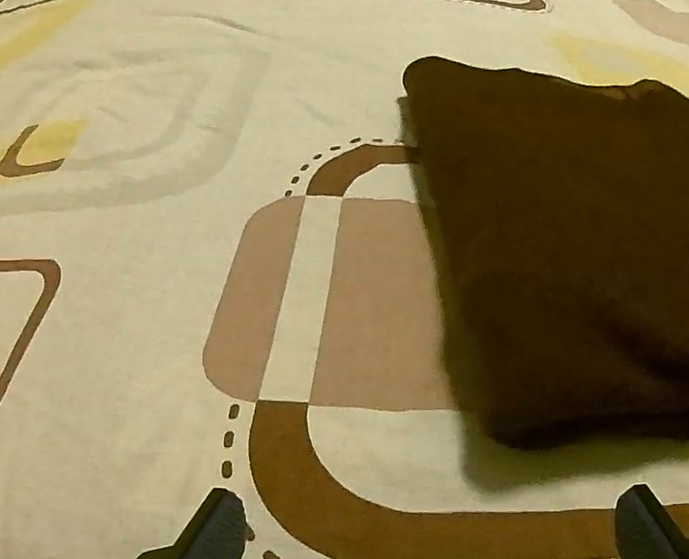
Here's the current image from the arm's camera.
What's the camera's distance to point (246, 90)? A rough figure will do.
approx. 360 millimeters
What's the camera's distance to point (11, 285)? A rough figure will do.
approx. 236 millimeters
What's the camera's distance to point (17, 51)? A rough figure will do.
approx. 507 millimeters
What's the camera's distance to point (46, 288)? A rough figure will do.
approx. 231 millimeters
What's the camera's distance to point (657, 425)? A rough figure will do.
approx. 169 millimeters
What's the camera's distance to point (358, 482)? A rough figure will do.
approx. 162 millimeters
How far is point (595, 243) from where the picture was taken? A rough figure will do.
approx. 185 millimeters
